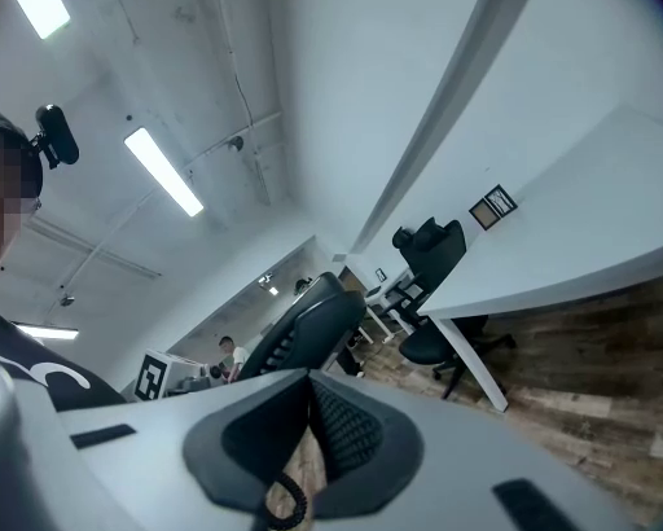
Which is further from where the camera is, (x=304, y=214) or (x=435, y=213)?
(x=304, y=214)

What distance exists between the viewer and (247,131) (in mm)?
1858

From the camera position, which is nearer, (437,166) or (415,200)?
(437,166)

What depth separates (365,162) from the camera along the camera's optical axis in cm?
160.4

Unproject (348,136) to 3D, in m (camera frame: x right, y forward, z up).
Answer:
(0.160, 1.531, 1.108)

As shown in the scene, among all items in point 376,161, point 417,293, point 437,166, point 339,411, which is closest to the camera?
point 339,411

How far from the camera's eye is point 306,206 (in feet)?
10.735

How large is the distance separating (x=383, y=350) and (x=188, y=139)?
350.9 cm

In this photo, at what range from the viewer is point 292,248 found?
313.8 centimetres

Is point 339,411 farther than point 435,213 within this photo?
No

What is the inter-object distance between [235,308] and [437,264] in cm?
419.6

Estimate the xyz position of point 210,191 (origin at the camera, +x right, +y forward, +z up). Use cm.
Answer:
(-157.7, 224.5, 100.4)

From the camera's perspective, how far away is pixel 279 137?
227.4cm

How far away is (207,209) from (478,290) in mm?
3060

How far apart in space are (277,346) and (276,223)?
3.329 meters

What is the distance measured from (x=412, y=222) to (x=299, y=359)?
1.944m

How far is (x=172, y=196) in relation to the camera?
1.518 metres

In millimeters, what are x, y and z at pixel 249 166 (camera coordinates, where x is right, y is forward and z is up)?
(-1147, 2503, 1424)

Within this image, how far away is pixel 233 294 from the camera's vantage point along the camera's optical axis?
2788 mm

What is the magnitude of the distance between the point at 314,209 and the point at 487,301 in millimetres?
2916

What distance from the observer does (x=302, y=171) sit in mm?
2544

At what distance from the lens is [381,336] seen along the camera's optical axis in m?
3.240

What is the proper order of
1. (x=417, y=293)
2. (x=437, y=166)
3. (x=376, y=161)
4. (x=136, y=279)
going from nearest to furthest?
(x=437, y=166), (x=376, y=161), (x=417, y=293), (x=136, y=279)
